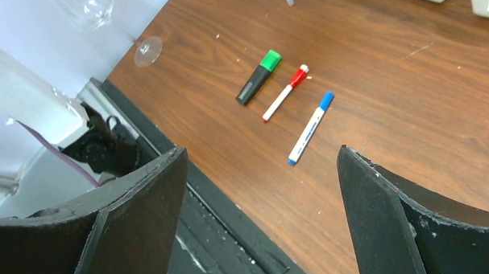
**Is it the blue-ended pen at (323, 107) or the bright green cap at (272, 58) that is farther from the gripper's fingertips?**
the bright green cap

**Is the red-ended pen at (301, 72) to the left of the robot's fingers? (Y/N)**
N

